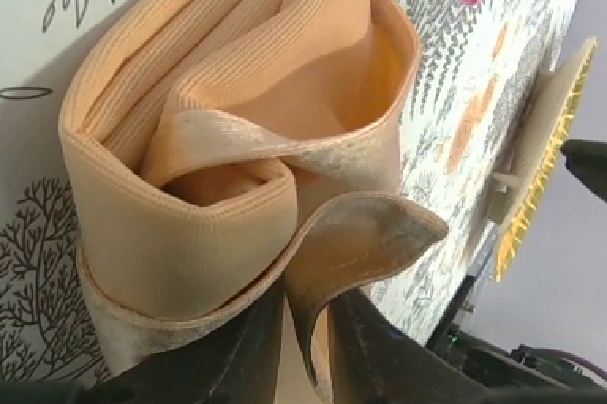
the cloth located at (x=229, y=114) offset left or right ... left by 0.3 in
